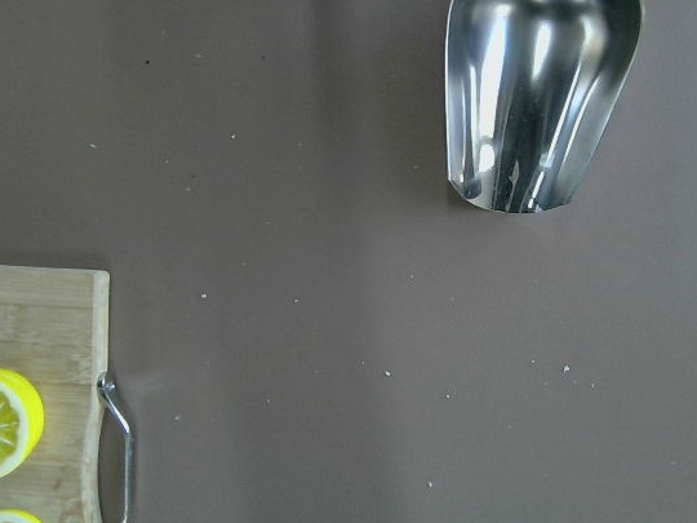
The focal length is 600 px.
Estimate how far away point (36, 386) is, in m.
0.345
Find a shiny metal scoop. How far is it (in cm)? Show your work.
Position in the image: (542, 72)
Edge pixels: (445, 58), (633, 58)
Apparent span = 633 - 445 = 188 px
Physical span ~ 9.5 cm
Depth = focal length * physical span / apparent span = 600 * 9.5 / 188 = 30.3 cm
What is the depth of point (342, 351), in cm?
35.1
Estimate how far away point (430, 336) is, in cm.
34.7
